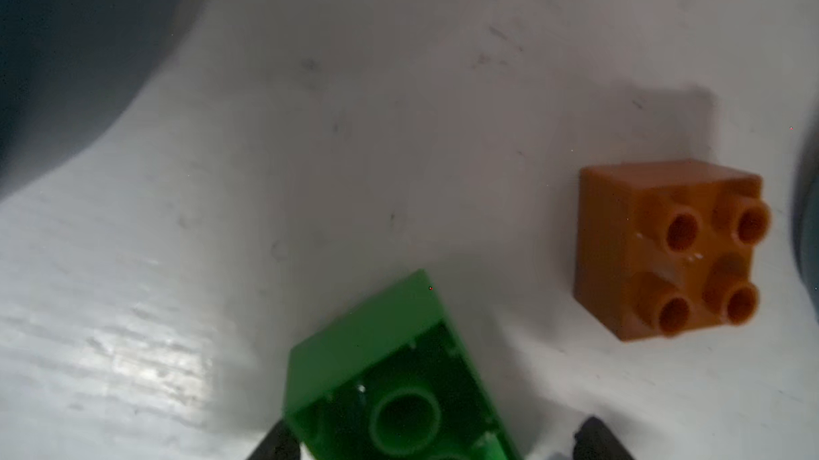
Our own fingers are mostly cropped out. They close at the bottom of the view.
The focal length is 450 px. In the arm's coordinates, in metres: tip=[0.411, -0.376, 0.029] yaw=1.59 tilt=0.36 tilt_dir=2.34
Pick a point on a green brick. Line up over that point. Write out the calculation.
Green brick: pixel (391, 414)
Where the gripper would land: (431, 442)
Error right in the picture ≈ -0.009 m
Error up in the picture ≈ 0.010 m
Picture right, in the arm's axes = (cos(yaw), sin(yaw)) = (cos(1.59), sin(1.59)) = (-0.019, 1.000)
Picture up, in the arm's axes = (-sin(yaw), cos(yaw)) = (-1.000, -0.019)
Move = error right × picture right + error up × picture up = -0.009 × (-0.019, 1.000) + 0.010 × (-1.000, -0.019) = (-0.010, -0.009) m
Target = tip + move = (0.411, -0.376) + (-0.010, -0.009) = (0.401, -0.385) m
Distance to move = √((-0.010)² + (-0.009)²) = 0.013 m
Lined up before moving (within 0.02 m)? 0.013 < 0.02, so yes
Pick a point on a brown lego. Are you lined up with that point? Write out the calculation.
Brown lego: pixel (673, 223)
Where the gripper would land: (431, 442)
Error right in the picture ≈ 0.048 m
Error up in the picture ≈ 0.043 m
Picture right, in the arm's axes = (cos(yaw), sin(yaw)) = (cos(1.59), sin(1.59)) = (-0.019, 1.000)
Picture up, in the arm's axes = (-sin(yaw), cos(yaw)) = (-1.000, -0.019)
Move = error right × picture right + error up × picture up = 0.048 × (-0.019, 1.000) + 0.043 × (-1.000, -0.019) = (-0.044, 0.047) m
Target = tip + move = (0.411, -0.376) + (-0.044, 0.047) = (0.367, -0.329) m
Distance to move = √((-0.044)² + 0.047²) = 0.064 m
Lined up (within 0.02 m)? 0.064 ≥ 0.02, so no
